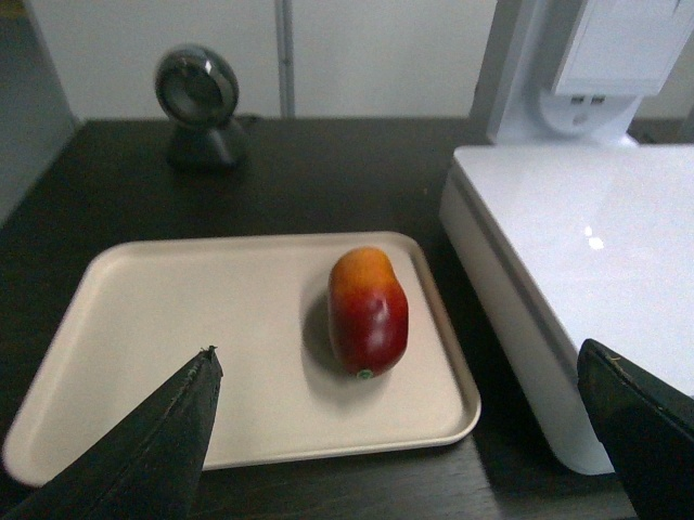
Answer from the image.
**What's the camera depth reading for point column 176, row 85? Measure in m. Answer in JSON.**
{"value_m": 0.483}

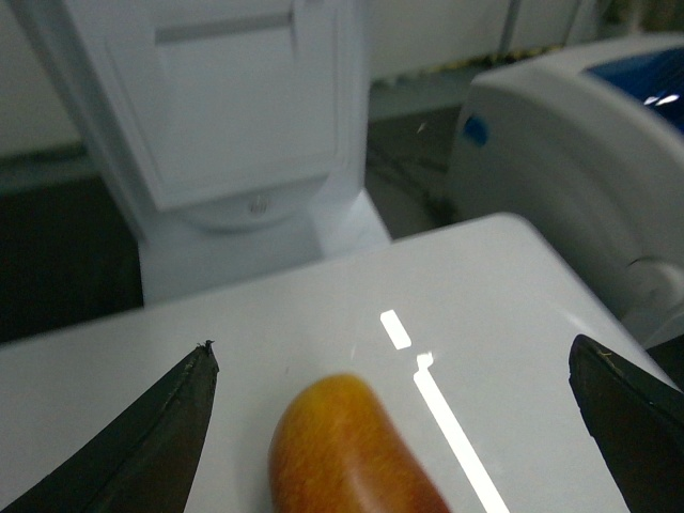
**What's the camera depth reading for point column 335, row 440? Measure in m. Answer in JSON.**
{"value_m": 0.164}

